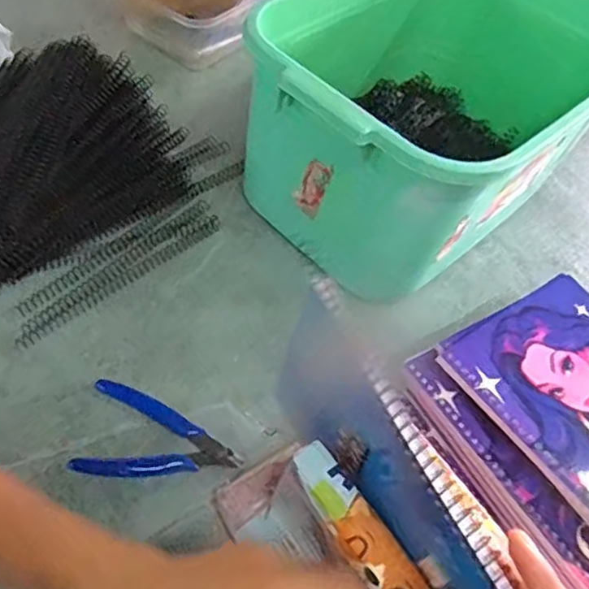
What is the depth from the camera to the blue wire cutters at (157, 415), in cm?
46.7
